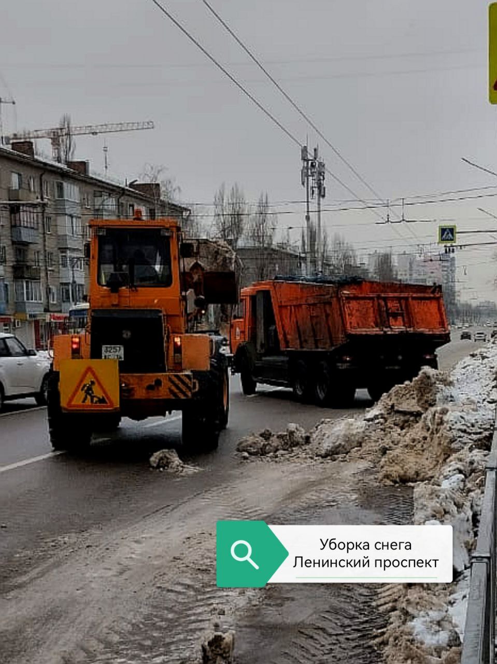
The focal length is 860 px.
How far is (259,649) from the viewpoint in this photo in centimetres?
456

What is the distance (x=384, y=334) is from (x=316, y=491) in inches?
336

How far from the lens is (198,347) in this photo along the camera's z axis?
35.8 feet

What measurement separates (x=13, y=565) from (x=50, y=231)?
55.1 metres

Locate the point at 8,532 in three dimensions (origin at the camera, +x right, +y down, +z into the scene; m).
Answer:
(-1.96, 1.63, 7.04)

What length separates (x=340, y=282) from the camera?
54.4 feet

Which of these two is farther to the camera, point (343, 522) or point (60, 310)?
point (60, 310)

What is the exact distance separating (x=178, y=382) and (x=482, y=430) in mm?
3659

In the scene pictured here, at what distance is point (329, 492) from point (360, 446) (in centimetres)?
239

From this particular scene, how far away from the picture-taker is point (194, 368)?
10.9 m

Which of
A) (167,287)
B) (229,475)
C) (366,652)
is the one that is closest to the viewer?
(366,652)

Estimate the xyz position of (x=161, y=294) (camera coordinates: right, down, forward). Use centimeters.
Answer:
(-114, -48, 1126)

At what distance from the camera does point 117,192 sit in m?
57.1

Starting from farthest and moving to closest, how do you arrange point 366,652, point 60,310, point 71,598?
point 60,310
point 71,598
point 366,652

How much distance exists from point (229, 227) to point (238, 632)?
3244cm

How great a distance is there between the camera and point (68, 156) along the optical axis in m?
60.8

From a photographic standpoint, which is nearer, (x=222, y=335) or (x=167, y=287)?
(x=167, y=287)

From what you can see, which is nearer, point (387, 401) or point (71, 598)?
point (71, 598)

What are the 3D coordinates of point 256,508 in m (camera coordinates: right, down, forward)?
(0.07, 1.59, 7.75)

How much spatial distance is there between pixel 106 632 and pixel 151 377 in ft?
19.2

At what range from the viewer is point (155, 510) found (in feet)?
25.5

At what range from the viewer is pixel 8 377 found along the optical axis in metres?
17.3

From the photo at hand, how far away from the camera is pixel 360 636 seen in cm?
472
